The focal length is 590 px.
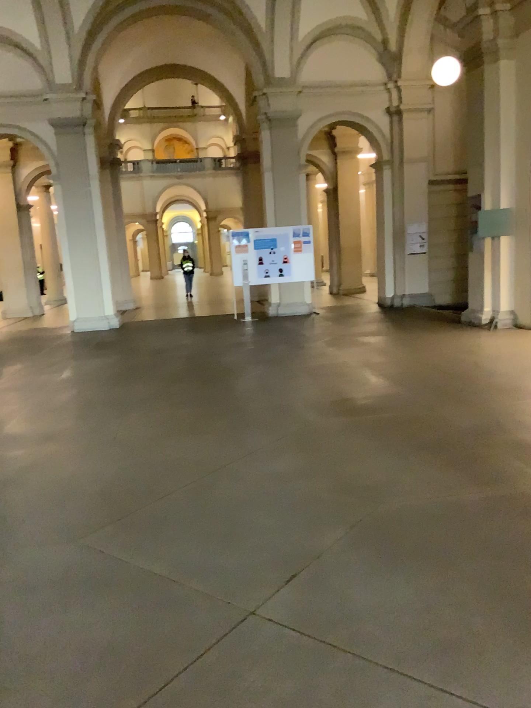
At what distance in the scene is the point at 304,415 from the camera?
4.88m

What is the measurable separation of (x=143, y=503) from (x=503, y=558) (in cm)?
192

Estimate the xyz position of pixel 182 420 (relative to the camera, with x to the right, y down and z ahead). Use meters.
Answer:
(-0.68, 0.61, 4.87)

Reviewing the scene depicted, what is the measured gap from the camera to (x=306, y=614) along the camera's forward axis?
2.27 metres

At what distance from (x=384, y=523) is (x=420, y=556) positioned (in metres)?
0.35

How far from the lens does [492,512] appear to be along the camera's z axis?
3.03 m

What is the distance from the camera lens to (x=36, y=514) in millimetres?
3332

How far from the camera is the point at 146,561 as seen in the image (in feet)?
8.96

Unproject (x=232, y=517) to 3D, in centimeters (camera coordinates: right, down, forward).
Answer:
(-17, 92, 315)

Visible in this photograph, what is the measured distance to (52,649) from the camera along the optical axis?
7.05 feet

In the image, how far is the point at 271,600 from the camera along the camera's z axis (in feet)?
7.80

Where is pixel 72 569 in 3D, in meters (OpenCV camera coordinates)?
(-0.88, 1.03, 2.70)

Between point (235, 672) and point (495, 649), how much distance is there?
0.89 metres

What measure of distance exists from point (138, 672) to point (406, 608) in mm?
1017

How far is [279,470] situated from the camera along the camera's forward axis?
12.4 feet

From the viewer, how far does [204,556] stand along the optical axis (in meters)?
2.75
